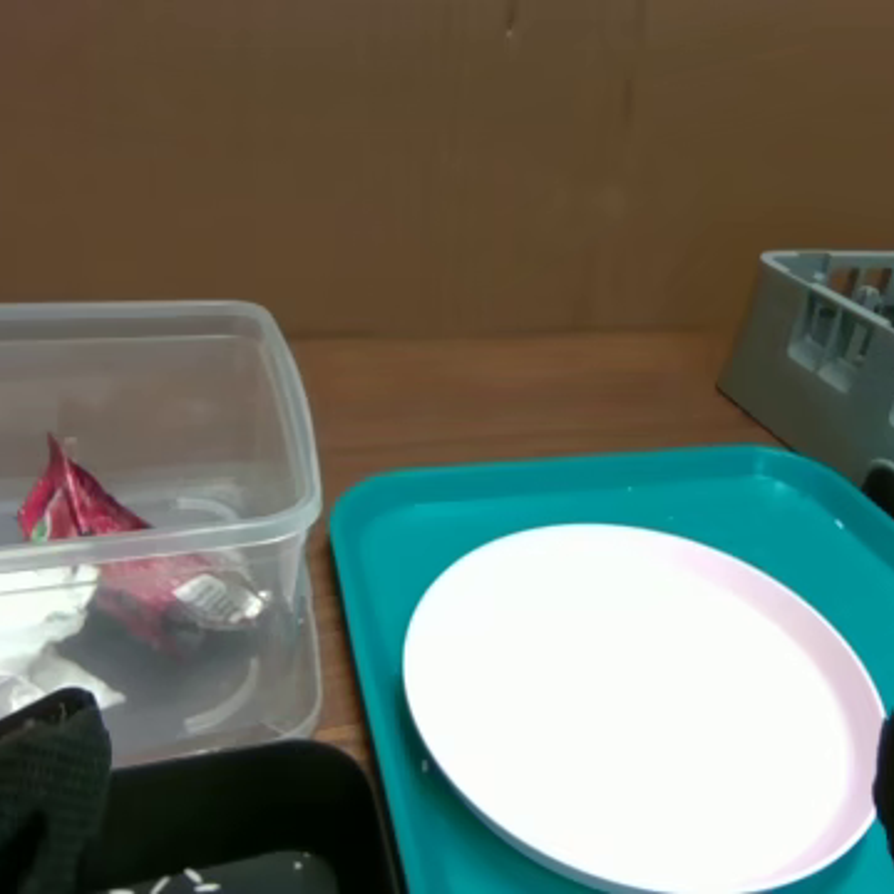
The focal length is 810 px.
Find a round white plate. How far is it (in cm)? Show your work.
Location: (646, 704)
Edge pixels: (410, 707), (880, 707)
Apparent size = 880 - 410 = 470 px
Real size ≈ 18.0 cm
Depth = focal length × real size / apparent size = 810 × 18.0 / 470 = 31.0 cm
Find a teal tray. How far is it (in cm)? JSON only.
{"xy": [751, 500], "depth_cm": 47.1}
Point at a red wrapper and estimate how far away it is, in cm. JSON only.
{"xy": [165, 594], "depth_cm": 24.7}
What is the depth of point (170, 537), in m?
0.225
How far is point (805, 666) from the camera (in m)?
0.338
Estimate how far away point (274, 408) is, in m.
0.325
